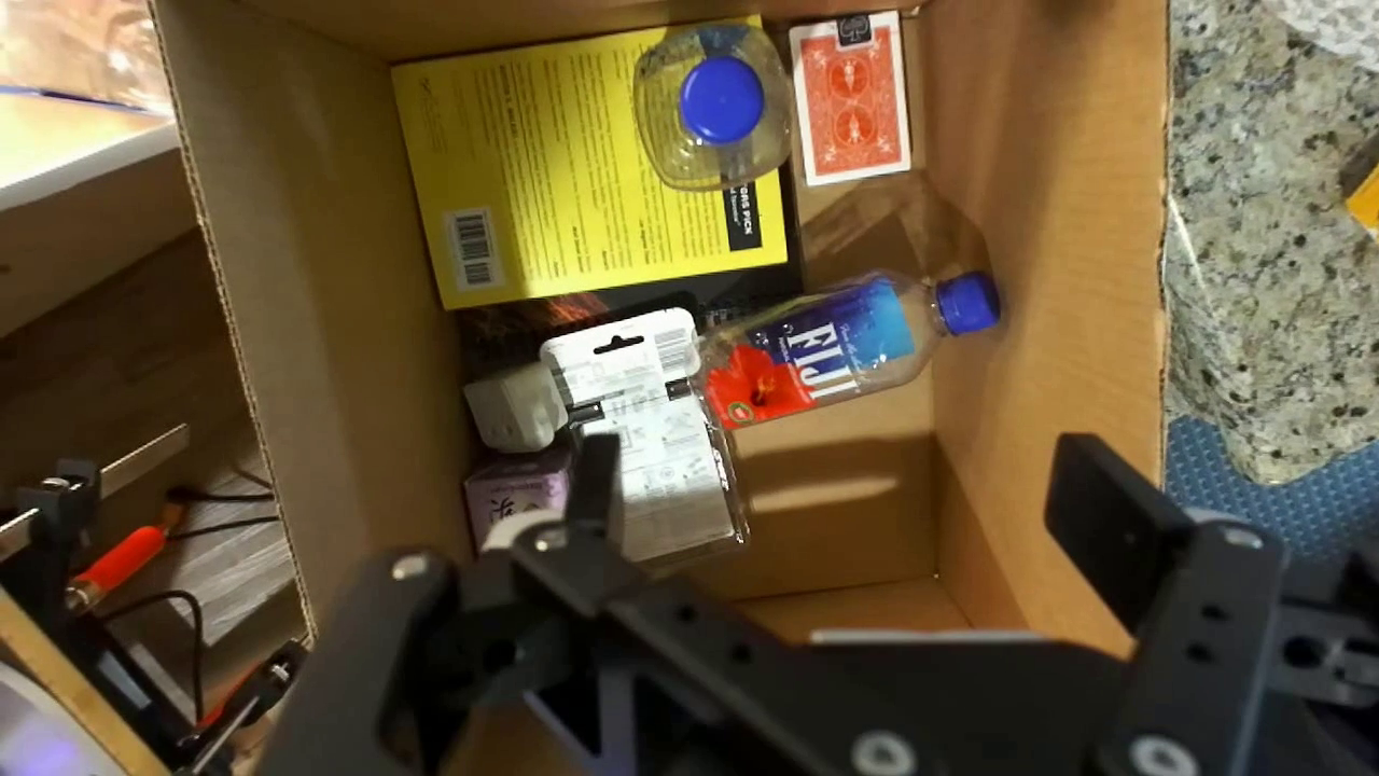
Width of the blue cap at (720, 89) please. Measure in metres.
0.030 meters.

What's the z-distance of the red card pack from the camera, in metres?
0.470 meters.

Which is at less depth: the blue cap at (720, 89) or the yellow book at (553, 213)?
The blue cap.

